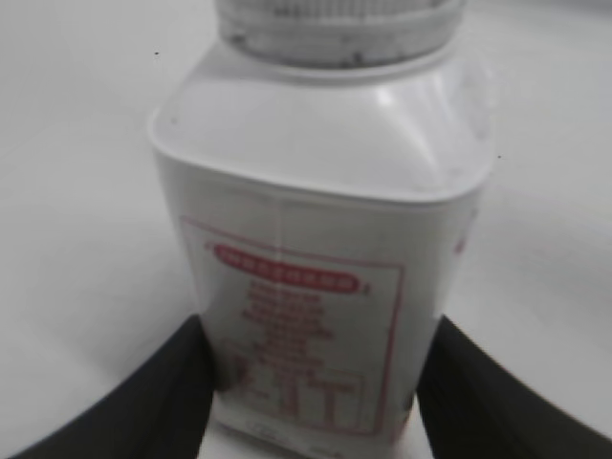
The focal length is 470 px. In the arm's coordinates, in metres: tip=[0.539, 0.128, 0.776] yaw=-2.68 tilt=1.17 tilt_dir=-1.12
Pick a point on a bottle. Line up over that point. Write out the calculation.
Bottle: pixel (311, 274)
Going straight down, the gripper lands at: (312, 394)
Error right in the picture: about -0.003 m
Error up in the picture: about -0.011 m, after correcting for the viewing angle (in raw pixels, the point is above the landing spot)
Picture right, in the arm's axes = (cos(yaw), sin(yaw)) = (cos(-2.68), sin(-2.68)) = (-0.895, -0.445)
Picture up, in the arm's axes = (-sin(yaw), cos(yaw)) = (0.445, -0.895)
Move = error right * picture right + error up * picture up = -0.003 * (-0.895, -0.445) + (-0.011) * (0.445, -0.895) = (-0.002, 0.011) m
New position = tip + move = (0.539, 0.128) + (-0.002, 0.011) = (0.537, 0.139) m
Length of the move = sqrt((-0.002)^2 + 0.011^2) = 0.011 m
Lined up to begin with (within 0.02 m)? 0.011 < 0.02, so yes
